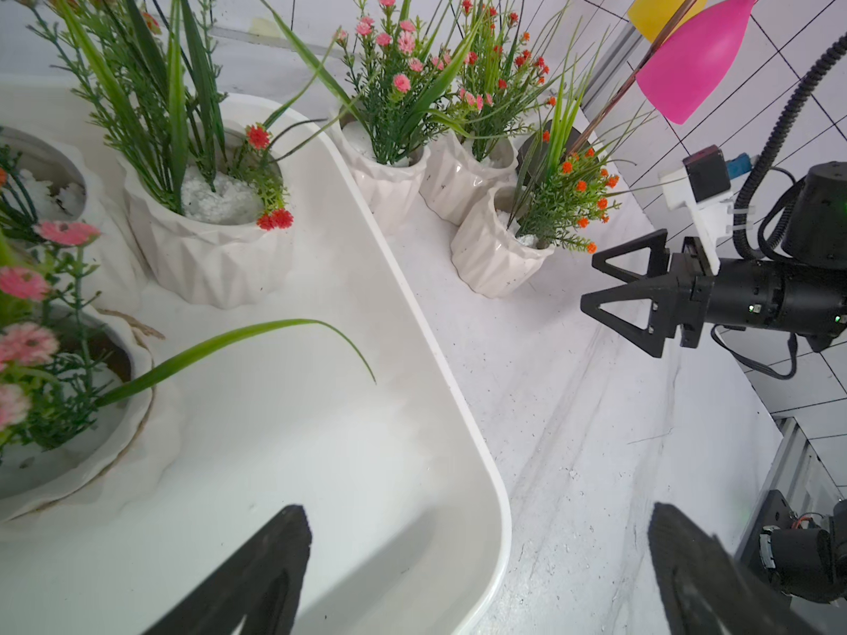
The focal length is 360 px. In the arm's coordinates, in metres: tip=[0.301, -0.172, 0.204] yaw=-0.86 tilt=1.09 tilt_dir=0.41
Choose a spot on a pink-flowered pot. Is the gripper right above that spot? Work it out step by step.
Pink-flowered pot: at (56, 468)
Going straight down, the gripper lands at: (330, 536)
Offset right in the image ≈ -0.119 m
Offset up in the image ≈ 0.019 m
Image right, in the arm's axes = (cos(yaw), sin(yaw)) = (cos(-0.86), sin(-0.86)) = (0.652, -0.758)
Image up, in the arm's axes = (-sin(yaw), cos(yaw)) = (0.758, 0.652)
Move = offset right * image right + offset up * image up = -0.119 * (0.652, -0.758) + 0.019 * (0.758, 0.652) = (-0.063, 0.103) m
Target = tip + move = (0.301, -0.172) + (-0.063, 0.103) = (0.238, -0.069) m
Length of the move = sqrt((-0.063)^2 + 0.103^2) = 0.121 m
Lined up (within 0.02 m)? 0.121 >= 0.02, so no
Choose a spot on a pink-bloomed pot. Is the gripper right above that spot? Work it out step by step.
Pink-bloomed pot: at (386, 186)
Going straight down, the gripper lands at: (330, 536)
Offset right in the image ≈ -0.013 m (as if seen from straight overhead; perspective puts the point's pixel right of the landing spot)
Offset up in the image ≈ 0.232 m
Image right, in the arm's axes = (cos(yaw), sin(yaw)) = (cos(-0.86), sin(-0.86)) = (0.652, -0.758)
Image up, in the arm's axes = (-sin(yaw), cos(yaw)) = (0.758, 0.652)
Move = offset right * image right + offset up * image up = -0.013 * (0.652, -0.758) + 0.232 * (0.758, 0.652) = (0.167, 0.161) m
Target = tip + move = (0.301, -0.172) + (0.167, 0.161) = (0.468, -0.011) m
Length of the move = sqrt(0.167^2 + 0.161^2) = 0.232 m
Lined up (within 0.02 m)? 0.232 >= 0.02, so no
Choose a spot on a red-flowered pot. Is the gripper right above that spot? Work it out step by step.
Red-flowered pot: at (205, 264)
Going straight down, the gripper lands at: (330, 536)
Offset right in the image ≈ -0.106 m
Offset up in the image ≈ 0.128 m
Image right, in the arm's axes = (cos(yaw), sin(yaw)) = (cos(-0.86), sin(-0.86)) = (0.652, -0.758)
Image up, in the arm's axes = (-sin(yaw), cos(yaw)) = (0.758, 0.652)
Move = offset right * image right + offset up * image up = -0.106 * (0.652, -0.758) + 0.128 * (0.758, 0.652) = (0.028, 0.164) m
Target = tip + move = (0.301, -0.172) + (0.028, 0.164) = (0.329, -0.008) m
Length of the move = sqrt(0.028^2 + 0.164^2) = 0.166 m
Lined up (within 0.02 m)? 0.166 >= 0.02, so no
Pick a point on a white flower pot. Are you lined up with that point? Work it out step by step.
White flower pot: at (462, 186)
Going straight down, the gripper lands at: (330, 536)
Offset right in the image ≈ 0.065 m
Offset up in the image ≈ 0.290 m
Image right, in the arm's axes = (cos(yaw), sin(yaw)) = (cos(-0.86), sin(-0.86)) = (0.652, -0.758)
Image up, in the arm's axes = (-sin(yaw), cos(yaw)) = (0.758, 0.652)
Move = offset right * image right + offset up * image up = 0.065 * (0.652, -0.758) + 0.290 * (0.758, 0.652) = (0.262, 0.140) m
Target = tip + move = (0.301, -0.172) + (0.262, 0.140) = (0.563, -0.032) m
Length of the move = sqrt(0.262^2 + 0.140^2) = 0.297 m
Lined up (within 0.02 m)? 0.297 >= 0.02, so no
